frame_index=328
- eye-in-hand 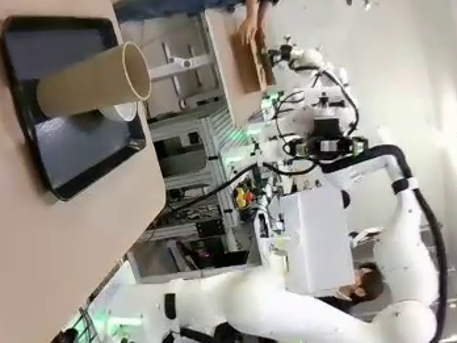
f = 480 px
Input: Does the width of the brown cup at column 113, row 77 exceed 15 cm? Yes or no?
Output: no
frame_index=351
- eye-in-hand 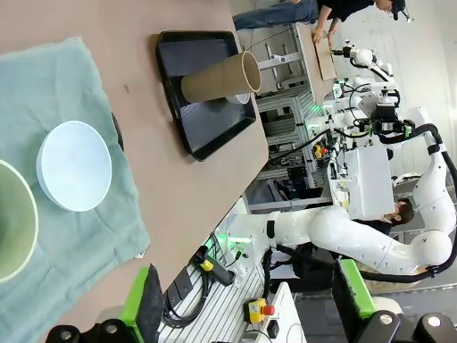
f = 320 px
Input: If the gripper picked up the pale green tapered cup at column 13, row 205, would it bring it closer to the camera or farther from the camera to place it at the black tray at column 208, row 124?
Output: farther
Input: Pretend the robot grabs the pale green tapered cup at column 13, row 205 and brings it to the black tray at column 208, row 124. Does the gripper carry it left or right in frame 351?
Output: right
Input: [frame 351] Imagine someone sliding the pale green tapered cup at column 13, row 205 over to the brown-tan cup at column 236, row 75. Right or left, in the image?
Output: right
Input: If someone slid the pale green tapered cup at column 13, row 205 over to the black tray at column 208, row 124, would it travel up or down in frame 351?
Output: up
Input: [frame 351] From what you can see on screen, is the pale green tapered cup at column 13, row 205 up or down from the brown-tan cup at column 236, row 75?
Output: down
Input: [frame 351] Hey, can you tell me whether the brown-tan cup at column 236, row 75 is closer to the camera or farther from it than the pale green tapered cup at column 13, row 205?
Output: farther
